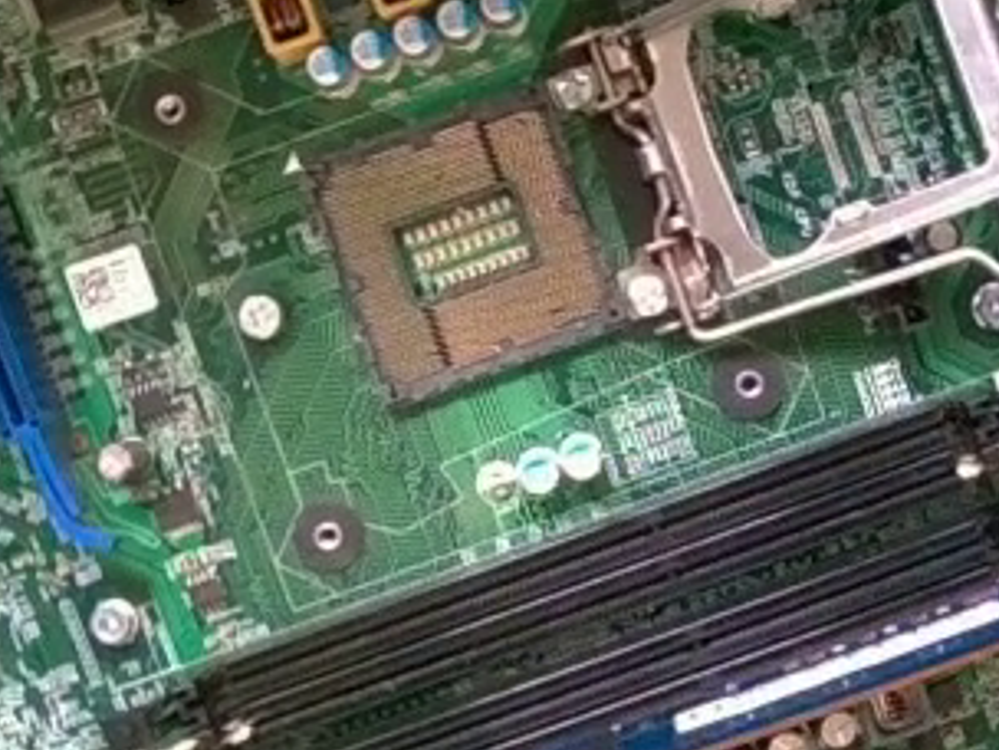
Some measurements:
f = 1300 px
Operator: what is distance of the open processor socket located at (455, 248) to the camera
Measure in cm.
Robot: 21.4 cm.
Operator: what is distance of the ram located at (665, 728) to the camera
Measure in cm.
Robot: 20.0 cm.
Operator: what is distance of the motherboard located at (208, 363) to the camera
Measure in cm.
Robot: 21.5 cm.
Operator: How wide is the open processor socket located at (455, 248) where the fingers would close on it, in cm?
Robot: 3.9 cm.
